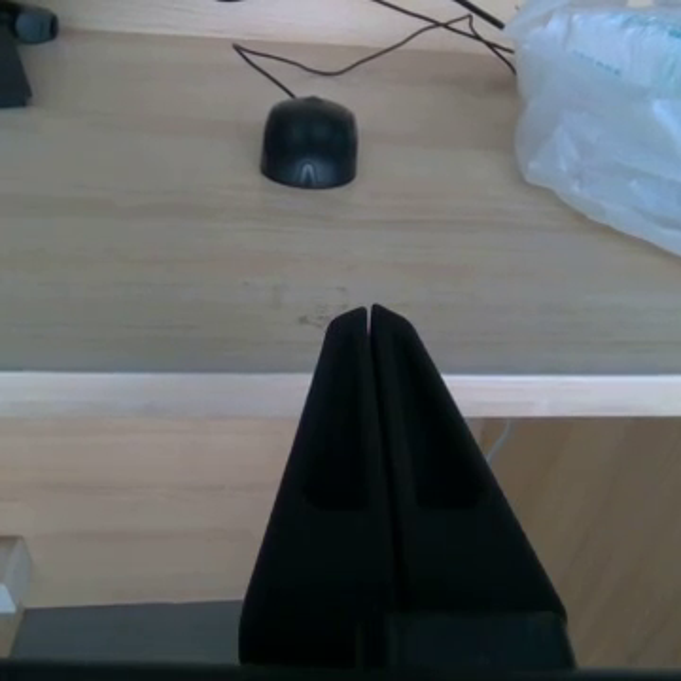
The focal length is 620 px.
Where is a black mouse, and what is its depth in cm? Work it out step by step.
Pixel: (311, 140)
Endpoints: (263, 142), (356, 142)
Apparent size = 356 - 263 = 93 px
Actual size ≈ 5.1 cm
Depth = focal length × actual size / apparent size = 620 × 5.1 / 93 = 34.0 cm
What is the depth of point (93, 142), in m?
0.361
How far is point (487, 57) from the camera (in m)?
0.562
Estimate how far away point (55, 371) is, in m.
0.214
